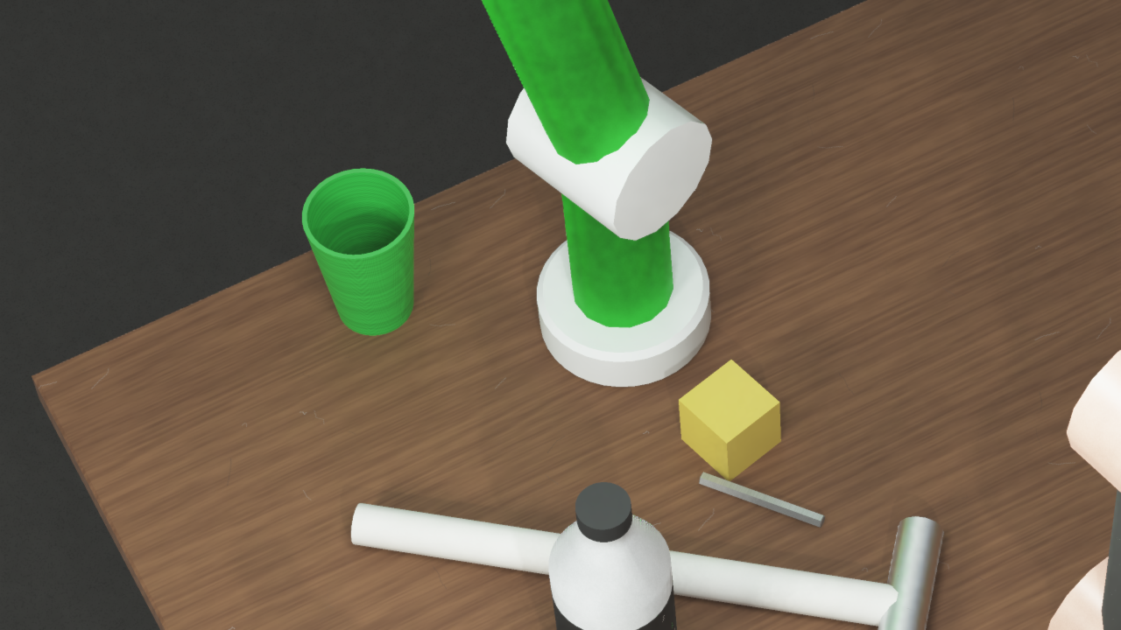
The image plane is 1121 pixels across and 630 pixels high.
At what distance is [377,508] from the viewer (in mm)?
2100

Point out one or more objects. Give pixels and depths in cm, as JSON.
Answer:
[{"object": "bottle", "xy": [610, 568], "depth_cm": 190.3}]

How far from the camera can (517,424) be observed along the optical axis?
7.076 ft

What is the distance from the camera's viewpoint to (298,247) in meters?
3.21

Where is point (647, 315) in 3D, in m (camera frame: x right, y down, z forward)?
(0.053, 0.000, 2.146)

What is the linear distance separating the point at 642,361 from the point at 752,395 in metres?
0.08

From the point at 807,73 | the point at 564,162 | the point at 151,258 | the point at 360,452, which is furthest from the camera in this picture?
the point at 151,258

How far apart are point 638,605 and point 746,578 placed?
15.1cm

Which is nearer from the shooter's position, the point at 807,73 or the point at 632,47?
the point at 807,73

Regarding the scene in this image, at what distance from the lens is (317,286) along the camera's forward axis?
2228mm

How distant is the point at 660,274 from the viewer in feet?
6.97

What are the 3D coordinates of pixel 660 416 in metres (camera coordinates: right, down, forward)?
(0.061, 0.062, 2.153)

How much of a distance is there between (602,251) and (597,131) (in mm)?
127

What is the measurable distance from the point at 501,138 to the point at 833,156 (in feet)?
3.40

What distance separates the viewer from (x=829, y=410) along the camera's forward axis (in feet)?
7.04

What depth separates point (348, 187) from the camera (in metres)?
2.17

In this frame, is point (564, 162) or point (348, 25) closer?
point (564, 162)

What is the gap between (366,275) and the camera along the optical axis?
2.14 meters
